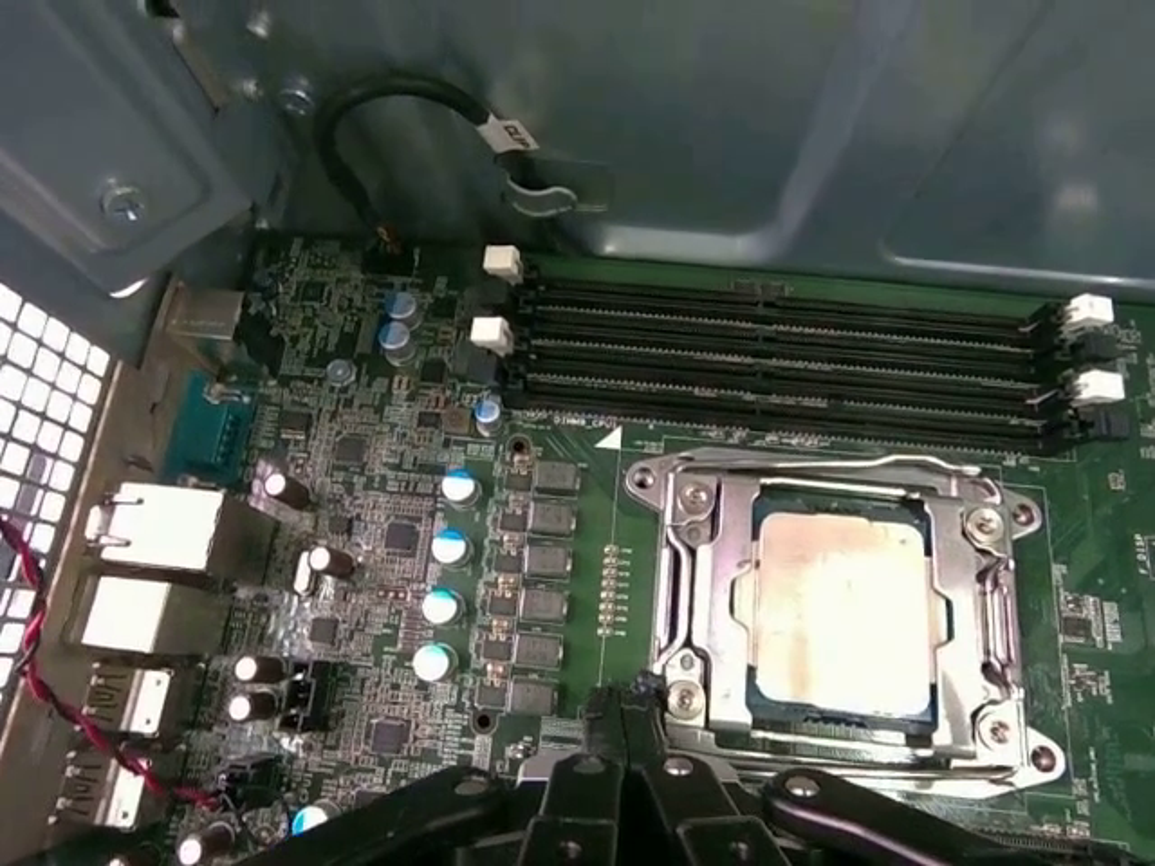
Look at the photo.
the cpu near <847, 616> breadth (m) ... 0.046
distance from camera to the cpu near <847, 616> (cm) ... 16.4
